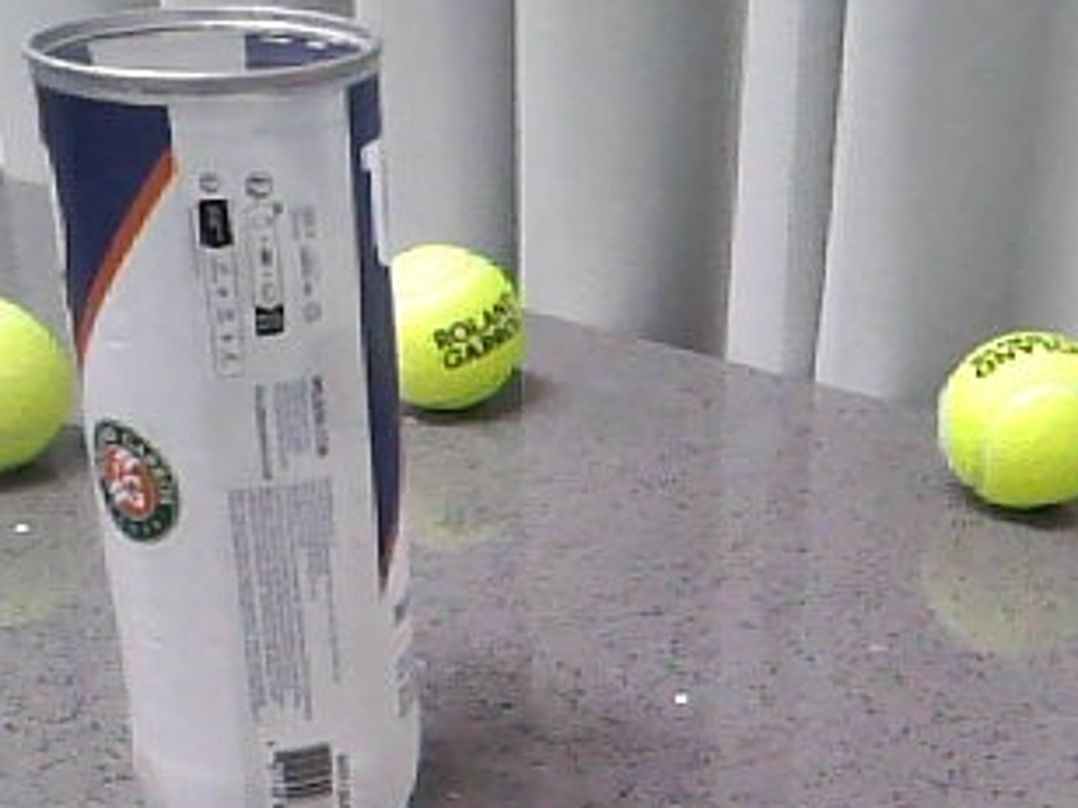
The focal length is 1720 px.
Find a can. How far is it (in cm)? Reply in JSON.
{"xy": [211, 134], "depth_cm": 34.8}
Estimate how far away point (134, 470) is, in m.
0.392
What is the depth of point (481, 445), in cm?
69.4
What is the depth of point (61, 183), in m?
0.367
